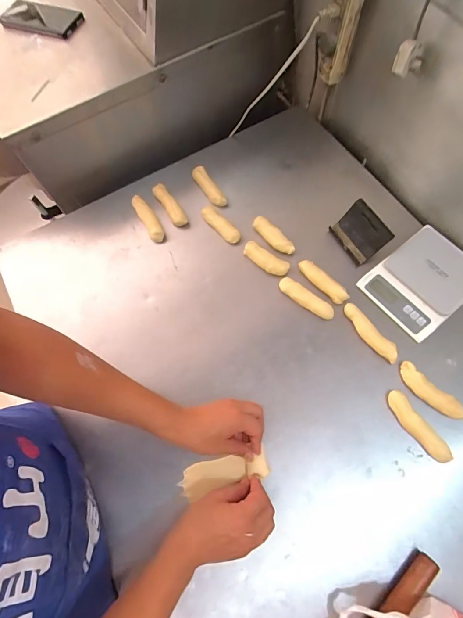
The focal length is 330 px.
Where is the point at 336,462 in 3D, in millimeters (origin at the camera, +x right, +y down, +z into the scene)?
(166, 243, 529)

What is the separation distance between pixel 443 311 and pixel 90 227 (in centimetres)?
71.4

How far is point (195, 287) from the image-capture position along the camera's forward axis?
65.0cm

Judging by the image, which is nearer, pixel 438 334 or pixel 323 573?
pixel 323 573

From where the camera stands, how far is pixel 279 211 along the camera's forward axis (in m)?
0.71

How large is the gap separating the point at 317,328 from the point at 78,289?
463 mm

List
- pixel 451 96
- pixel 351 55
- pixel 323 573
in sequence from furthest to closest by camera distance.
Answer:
pixel 351 55, pixel 451 96, pixel 323 573

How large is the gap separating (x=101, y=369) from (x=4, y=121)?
0.51m

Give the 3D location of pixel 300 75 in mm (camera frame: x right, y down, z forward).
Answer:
(164, -549, 787)

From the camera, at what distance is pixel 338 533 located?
0.49m

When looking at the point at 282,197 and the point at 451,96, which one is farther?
the point at 282,197

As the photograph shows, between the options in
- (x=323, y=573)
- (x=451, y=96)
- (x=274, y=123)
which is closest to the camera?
(x=323, y=573)

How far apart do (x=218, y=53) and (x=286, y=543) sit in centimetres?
89.4

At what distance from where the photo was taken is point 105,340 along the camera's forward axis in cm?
60.7

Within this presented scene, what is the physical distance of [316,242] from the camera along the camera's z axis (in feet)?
2.23

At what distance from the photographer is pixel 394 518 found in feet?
1.63

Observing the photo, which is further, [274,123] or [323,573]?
[274,123]

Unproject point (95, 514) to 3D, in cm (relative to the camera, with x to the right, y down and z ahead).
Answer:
(-19.5, 29.5, 47.9)

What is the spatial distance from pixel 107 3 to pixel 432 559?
1132 mm

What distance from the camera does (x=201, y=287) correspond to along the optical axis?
0.65 meters

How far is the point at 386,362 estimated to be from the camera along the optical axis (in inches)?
22.56

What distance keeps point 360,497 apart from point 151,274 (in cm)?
52.4

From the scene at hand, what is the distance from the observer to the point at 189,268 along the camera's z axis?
26.23 inches
